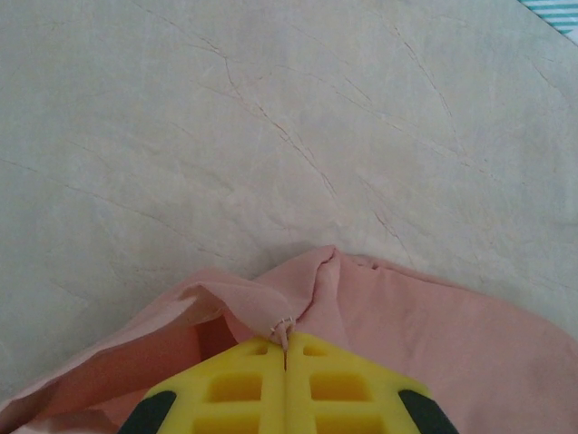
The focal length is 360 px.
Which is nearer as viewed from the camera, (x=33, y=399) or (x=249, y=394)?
(x=249, y=394)

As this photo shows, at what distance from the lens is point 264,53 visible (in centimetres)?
21.5

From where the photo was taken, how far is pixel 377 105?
9.46 inches

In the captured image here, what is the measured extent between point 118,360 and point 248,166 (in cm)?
12.2

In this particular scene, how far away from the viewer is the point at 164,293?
0.194 m

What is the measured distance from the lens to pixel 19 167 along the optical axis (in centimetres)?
17.3

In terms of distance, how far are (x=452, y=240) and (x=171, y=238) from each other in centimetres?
19.5

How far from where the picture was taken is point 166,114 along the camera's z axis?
196mm

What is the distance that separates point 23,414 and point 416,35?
31.8 cm

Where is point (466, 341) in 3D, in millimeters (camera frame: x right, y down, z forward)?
(128, 90, 257)

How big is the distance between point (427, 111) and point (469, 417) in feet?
0.727

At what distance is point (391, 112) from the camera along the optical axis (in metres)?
0.244

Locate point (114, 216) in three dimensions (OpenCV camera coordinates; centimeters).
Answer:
(-9.3, 0.0, 18.7)

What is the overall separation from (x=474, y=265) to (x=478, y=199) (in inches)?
1.96

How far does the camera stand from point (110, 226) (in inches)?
7.34

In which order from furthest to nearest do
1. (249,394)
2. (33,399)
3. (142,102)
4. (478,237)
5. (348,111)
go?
(478,237), (348,111), (142,102), (33,399), (249,394)

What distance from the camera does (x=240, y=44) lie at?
21.0 centimetres

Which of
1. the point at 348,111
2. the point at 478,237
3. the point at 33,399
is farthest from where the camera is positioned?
the point at 478,237

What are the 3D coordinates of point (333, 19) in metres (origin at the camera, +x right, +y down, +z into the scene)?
(0.029, -0.128, 0.230)

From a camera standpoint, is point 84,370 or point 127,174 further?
point 127,174

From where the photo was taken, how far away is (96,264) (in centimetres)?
18.4

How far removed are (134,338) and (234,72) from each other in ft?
0.504
